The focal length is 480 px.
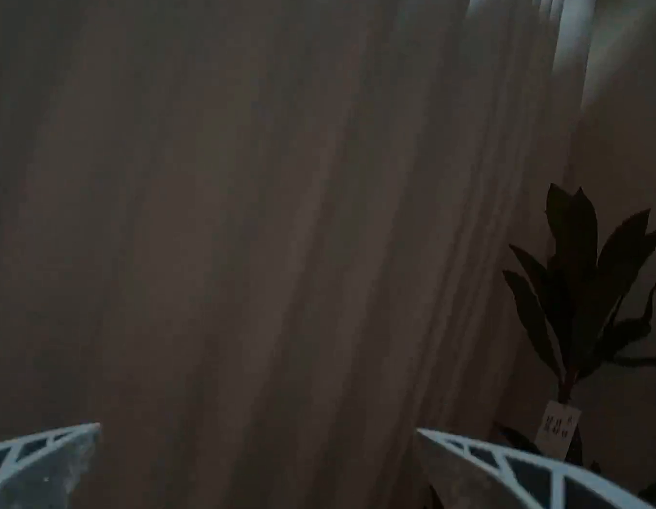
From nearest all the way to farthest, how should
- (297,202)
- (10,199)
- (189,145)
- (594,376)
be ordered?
(10,199)
(189,145)
(297,202)
(594,376)

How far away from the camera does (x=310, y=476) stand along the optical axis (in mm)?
1030

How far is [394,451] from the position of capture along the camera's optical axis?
118.1 cm

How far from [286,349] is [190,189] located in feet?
1.300

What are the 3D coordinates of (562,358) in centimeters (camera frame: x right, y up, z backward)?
(64.9, -27.7, -130.3)

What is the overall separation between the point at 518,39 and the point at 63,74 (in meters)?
1.339

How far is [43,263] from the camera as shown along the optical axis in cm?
74.8

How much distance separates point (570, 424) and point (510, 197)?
2.127ft

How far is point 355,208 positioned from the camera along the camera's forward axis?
112.0 centimetres

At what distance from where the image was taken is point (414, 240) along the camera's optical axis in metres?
1.234

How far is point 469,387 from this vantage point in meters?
1.356

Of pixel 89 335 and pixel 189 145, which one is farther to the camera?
pixel 189 145

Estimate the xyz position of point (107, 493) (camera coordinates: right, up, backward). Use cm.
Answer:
(-41.7, -45.7, -80.6)

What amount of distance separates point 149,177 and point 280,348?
435 millimetres

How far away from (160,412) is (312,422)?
0.346 m

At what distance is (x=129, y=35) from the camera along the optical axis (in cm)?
83.2

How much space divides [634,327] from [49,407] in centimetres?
148.7

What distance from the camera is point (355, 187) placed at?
1.122 m

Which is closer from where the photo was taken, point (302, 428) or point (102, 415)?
point (102, 415)

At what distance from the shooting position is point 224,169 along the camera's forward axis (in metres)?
0.929

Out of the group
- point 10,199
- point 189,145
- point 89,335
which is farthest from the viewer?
point 189,145

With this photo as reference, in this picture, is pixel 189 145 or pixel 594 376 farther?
pixel 594 376

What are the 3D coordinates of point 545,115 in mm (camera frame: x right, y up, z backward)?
(729, 466, -1616)
